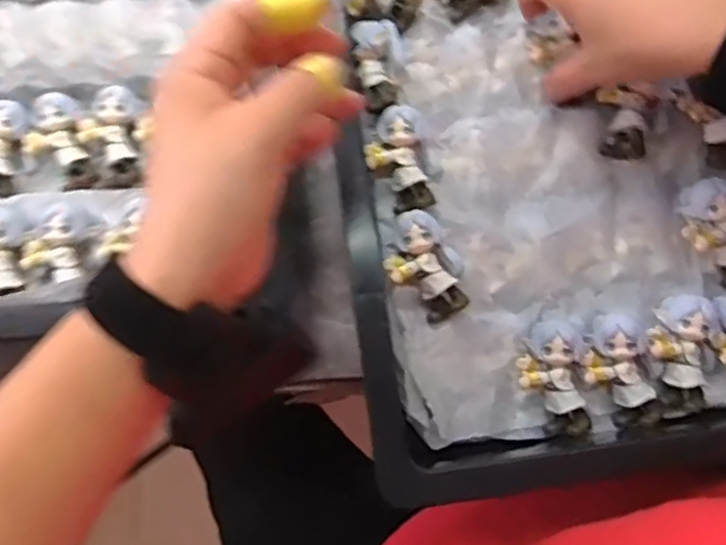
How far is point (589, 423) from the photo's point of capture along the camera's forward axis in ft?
1.282

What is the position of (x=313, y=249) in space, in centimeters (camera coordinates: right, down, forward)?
(-3.2, -1.5, 45.9)

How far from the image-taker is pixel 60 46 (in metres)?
0.454

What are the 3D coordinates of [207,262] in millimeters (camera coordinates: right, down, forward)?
(-54, -3, 250)

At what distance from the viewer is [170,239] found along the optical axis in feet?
0.809

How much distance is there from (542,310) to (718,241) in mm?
102

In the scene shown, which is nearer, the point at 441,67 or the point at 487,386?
the point at 487,386

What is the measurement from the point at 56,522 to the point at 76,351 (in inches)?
2.61

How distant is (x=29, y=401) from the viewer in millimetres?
241

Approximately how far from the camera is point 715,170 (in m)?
0.421

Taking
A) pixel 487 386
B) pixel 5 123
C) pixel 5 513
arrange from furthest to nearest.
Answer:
pixel 5 123, pixel 487 386, pixel 5 513

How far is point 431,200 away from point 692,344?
16.3 centimetres

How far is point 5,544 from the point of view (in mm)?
242

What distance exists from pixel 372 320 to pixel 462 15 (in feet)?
0.729

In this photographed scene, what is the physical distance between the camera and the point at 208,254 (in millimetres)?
250

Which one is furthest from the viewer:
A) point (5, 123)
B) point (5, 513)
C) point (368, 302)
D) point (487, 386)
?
point (5, 123)

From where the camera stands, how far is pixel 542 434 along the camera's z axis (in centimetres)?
40.3

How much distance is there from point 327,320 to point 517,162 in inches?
6.03

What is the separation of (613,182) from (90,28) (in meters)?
0.340

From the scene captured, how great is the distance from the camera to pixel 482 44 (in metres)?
0.454

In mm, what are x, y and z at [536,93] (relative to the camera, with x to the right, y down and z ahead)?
(109, -112, 449)

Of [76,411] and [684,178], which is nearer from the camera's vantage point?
[76,411]

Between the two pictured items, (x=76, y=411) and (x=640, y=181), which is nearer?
(x=76, y=411)
